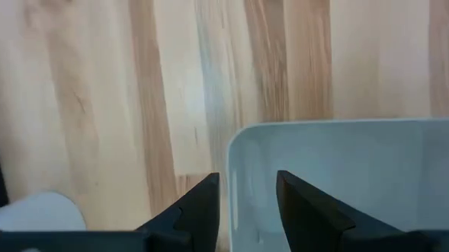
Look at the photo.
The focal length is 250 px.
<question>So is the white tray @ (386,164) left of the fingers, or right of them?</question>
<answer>right</answer>
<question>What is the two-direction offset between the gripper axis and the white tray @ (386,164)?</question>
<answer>Right: 15.7 cm / down: 5.5 cm</answer>
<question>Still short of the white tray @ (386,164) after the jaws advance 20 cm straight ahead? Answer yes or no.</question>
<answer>No</answer>
